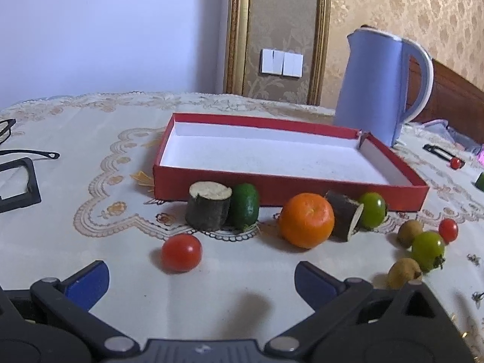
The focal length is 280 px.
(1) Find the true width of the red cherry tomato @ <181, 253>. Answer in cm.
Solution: Best guess: 2.7 centimetres.
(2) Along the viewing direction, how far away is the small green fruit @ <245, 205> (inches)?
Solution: Roughly 8.8 inches from the viewpoint.
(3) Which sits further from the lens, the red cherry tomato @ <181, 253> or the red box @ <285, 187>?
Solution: It's the red box.
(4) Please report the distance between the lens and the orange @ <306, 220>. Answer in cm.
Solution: Roughly 19.8 centimetres.
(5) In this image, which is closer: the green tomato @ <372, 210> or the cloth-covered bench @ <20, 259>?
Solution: The cloth-covered bench.
